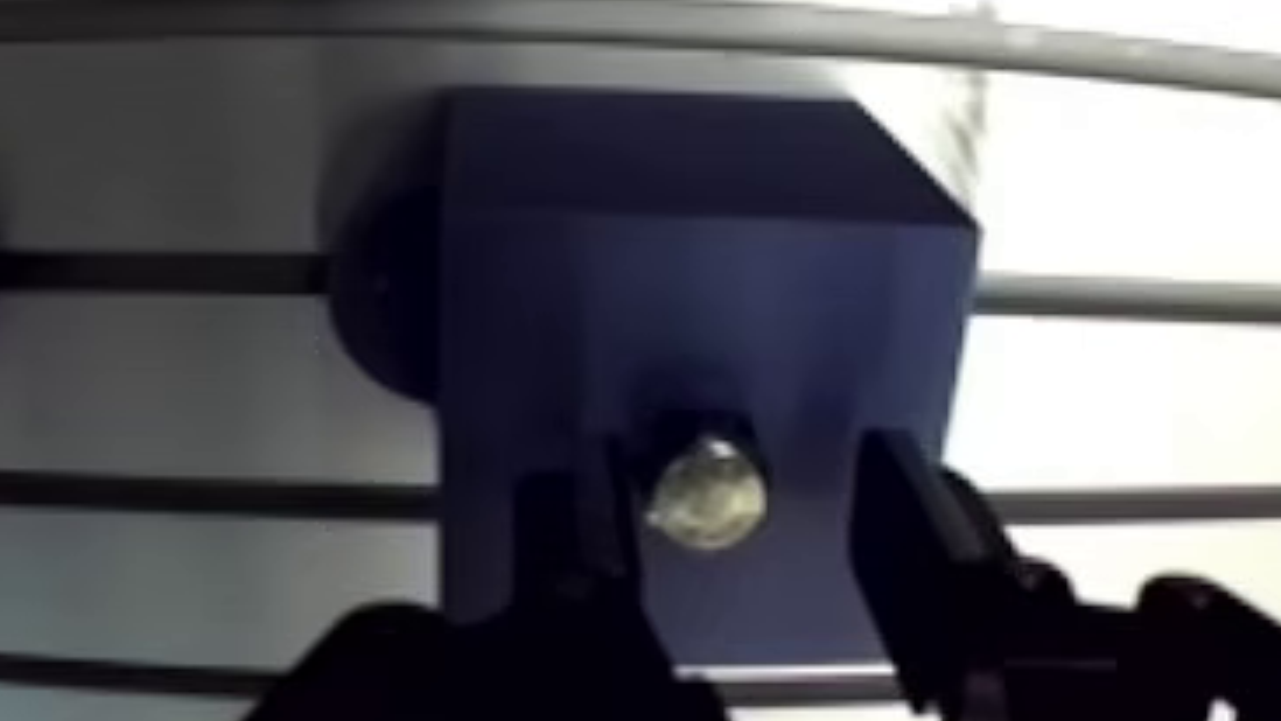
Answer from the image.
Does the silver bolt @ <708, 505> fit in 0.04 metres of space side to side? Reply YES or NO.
YES
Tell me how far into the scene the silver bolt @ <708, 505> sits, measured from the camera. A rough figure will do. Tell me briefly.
Estimated at 0.18 metres.
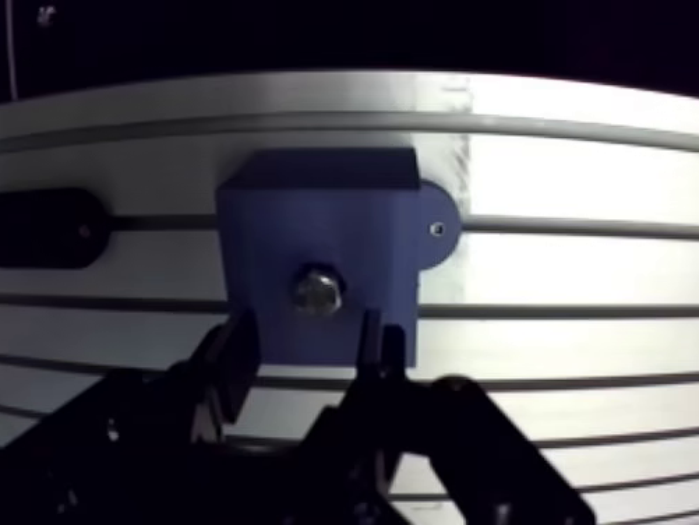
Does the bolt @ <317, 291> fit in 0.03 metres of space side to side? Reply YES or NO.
YES
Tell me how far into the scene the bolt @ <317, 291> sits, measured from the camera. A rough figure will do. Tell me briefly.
Estimated at 0.19 metres.
